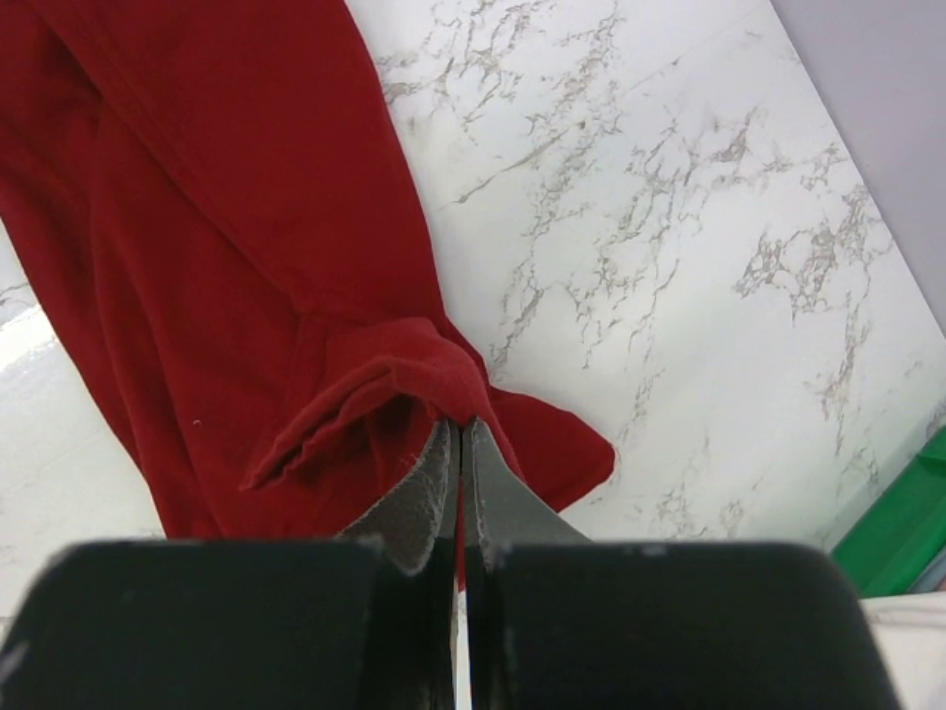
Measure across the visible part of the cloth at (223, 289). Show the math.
Real size ≈ 19.9 cm
Edges: (81, 375), (410, 177)
Size in pixels = √((410 - 81)² + (375 - 177)²) = 384 px
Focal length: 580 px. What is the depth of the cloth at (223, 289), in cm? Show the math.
Depth = focal length × real size / size in pixels = 580 × 19.9 / 384 = 30.1 cm
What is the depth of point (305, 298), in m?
0.31
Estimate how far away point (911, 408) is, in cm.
42.8
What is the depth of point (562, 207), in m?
0.36
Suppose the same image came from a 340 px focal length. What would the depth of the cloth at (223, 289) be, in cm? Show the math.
Depth = focal length × real size / size in pixels = 340 × 19.9 / 384 = 17.6 cm
